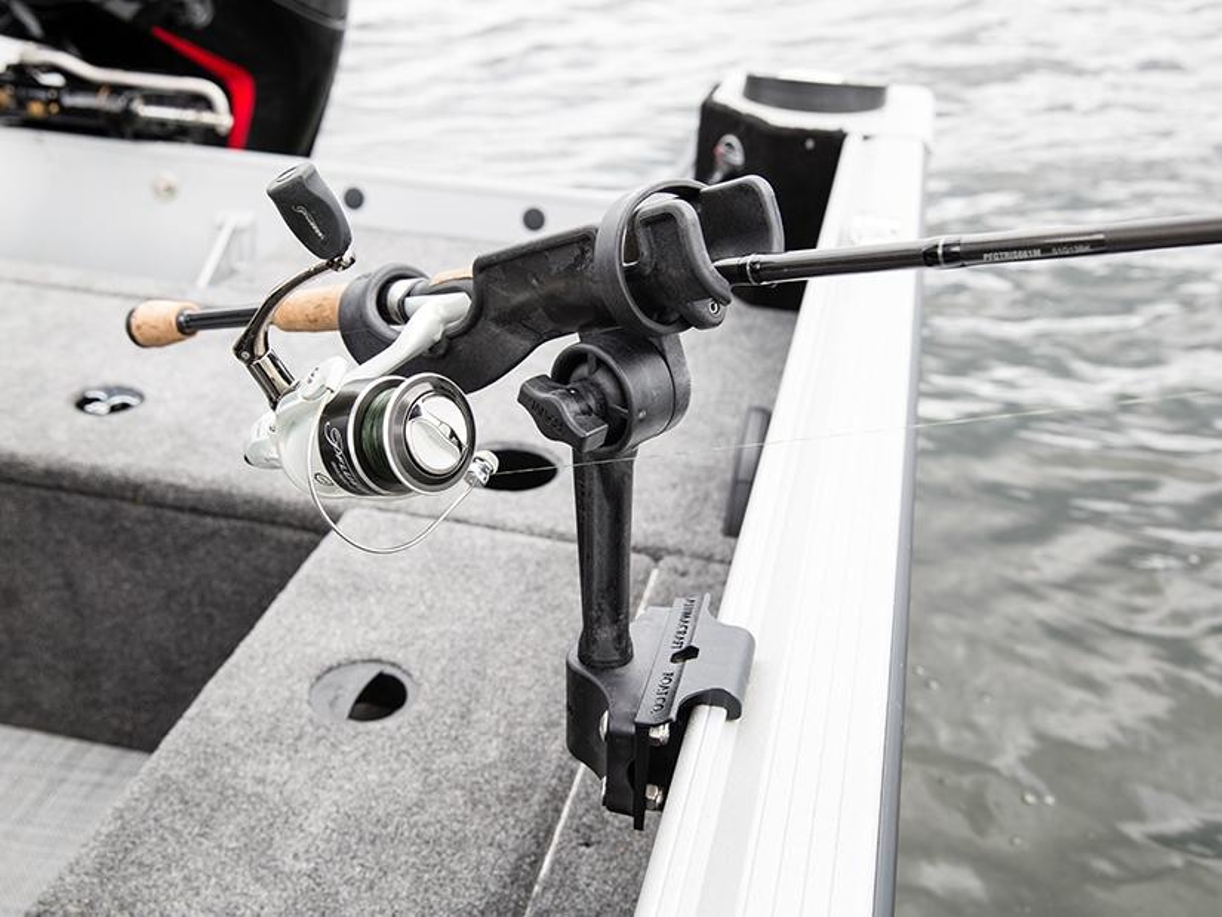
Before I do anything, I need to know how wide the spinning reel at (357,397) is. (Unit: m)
0.114 metres
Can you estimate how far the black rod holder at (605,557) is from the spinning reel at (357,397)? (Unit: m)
0.171 metres
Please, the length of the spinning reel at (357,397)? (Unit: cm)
17.6 centimetres
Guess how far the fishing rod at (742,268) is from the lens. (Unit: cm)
87.8 centimetres
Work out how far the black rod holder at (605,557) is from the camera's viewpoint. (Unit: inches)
39.2 inches
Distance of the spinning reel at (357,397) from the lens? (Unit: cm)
89.0 centimetres
